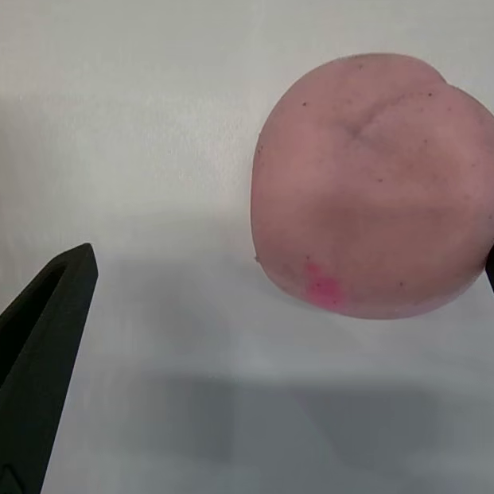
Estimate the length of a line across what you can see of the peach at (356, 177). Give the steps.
Real span ≈ 6.8 cm
Edges: (267, 119), (485, 263)
Span in pixels = √((485 − 267)² + (263 − 119)²) = 261 px
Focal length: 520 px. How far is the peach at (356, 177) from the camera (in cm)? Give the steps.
Depth = focal length × real span ÷ span in pixels = 520 × 6.8 ÷ 261 = 13.5 cm
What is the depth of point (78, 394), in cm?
18.6
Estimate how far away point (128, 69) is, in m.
0.177
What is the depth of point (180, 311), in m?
0.182
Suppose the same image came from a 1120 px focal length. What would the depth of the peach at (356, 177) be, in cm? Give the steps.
Depth = focal length × real span ÷ span in pixels = 1120 × 6.8 ÷ 261 = 29.2 cm
